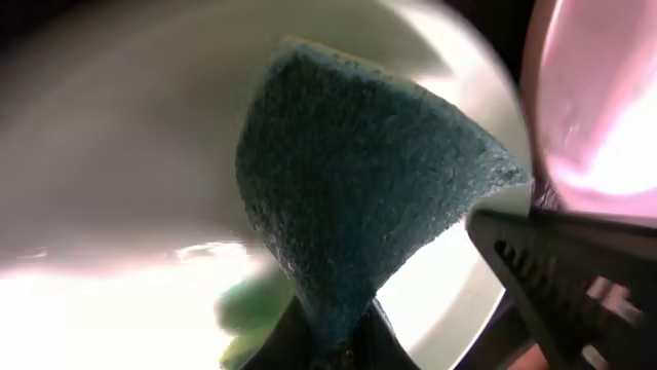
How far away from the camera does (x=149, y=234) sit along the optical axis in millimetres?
93

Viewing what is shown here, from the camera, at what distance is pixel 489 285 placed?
0.539ft

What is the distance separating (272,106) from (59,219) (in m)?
0.060

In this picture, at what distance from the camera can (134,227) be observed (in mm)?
90

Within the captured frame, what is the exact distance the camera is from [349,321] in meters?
0.075

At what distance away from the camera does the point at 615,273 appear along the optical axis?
9.4 cm

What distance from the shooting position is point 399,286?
0.148 m

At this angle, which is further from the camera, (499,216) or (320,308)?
(499,216)

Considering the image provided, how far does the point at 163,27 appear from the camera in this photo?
0.247 ft

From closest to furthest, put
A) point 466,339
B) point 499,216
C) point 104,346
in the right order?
point 104,346, point 499,216, point 466,339

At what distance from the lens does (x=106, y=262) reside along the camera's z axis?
9.1cm

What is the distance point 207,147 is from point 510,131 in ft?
0.362

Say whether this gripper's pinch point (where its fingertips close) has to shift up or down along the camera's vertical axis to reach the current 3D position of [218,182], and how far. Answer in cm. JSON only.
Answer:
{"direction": "up", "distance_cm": 3.5}

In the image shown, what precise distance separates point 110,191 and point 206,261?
3.5 cm

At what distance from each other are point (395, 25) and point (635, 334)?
0.363 ft

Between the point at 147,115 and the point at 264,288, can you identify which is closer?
the point at 147,115

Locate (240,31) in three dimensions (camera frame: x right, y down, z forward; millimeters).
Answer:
(-22, -38, 82)

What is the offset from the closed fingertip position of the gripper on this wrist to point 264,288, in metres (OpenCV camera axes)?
(-0.022, 0.002, 0.022)

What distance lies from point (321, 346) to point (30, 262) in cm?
7.6

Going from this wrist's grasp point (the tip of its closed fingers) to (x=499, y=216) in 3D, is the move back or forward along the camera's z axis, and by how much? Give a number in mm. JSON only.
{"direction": "forward", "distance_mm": 37}

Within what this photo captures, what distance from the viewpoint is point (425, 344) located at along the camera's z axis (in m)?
0.171

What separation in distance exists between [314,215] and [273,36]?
0.048 metres

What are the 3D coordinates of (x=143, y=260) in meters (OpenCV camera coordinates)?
(-0.054, 0.021, 0.095)

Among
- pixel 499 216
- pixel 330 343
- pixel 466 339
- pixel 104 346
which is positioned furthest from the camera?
pixel 466 339

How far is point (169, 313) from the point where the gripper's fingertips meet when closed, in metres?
0.052

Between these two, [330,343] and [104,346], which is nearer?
[330,343]

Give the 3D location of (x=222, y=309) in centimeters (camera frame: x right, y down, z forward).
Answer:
(-3.7, 4.3, 11.4)
